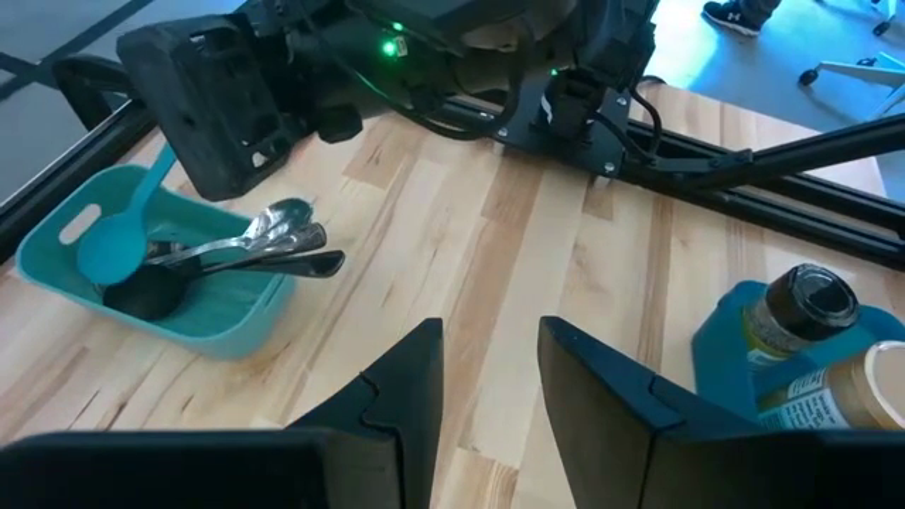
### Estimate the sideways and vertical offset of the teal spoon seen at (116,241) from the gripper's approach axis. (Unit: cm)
Move 23.1 centimeters left and 3.4 centimeters down.

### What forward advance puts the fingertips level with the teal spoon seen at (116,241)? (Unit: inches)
7.2 inches from the fingertips.

